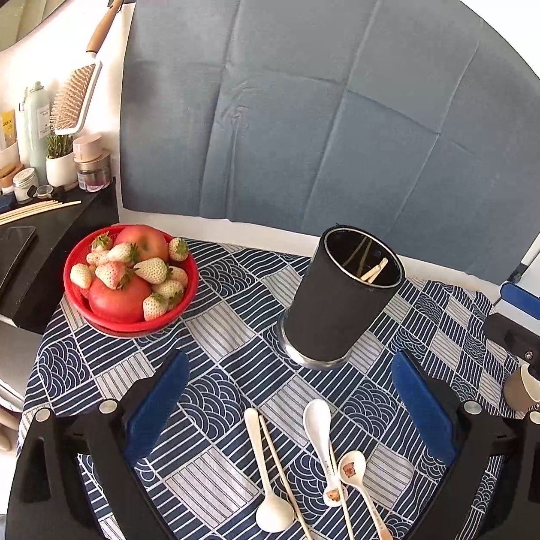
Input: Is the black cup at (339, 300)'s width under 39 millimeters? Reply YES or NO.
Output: NO
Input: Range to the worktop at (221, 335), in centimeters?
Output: 33.9 centimeters
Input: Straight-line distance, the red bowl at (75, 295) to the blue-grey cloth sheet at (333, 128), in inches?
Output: 17.6 inches
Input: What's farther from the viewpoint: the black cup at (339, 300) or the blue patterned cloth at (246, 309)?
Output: the blue patterned cloth
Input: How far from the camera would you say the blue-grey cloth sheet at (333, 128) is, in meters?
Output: 0.391 meters
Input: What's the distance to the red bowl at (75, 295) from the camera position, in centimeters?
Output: 22.0 centimeters
